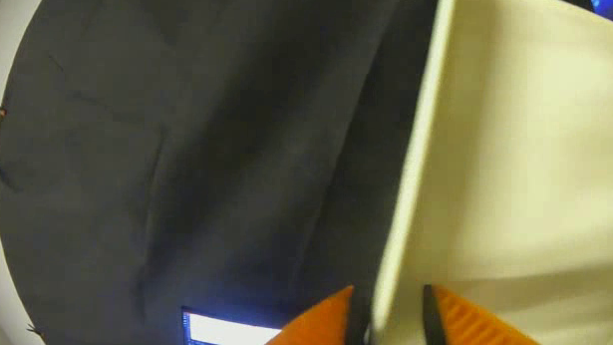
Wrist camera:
Say how far the lid @ [533, 156] is from the laptop screen @ [224, 340]. [meters] 0.716
Check whether pixel [135, 152] lies at a greater depth than the laptop screen @ [224, 340]. Answer yes or no. yes
How much depth separates the lid @ [533, 156] from pixel [179, 1] (meters)? 0.587
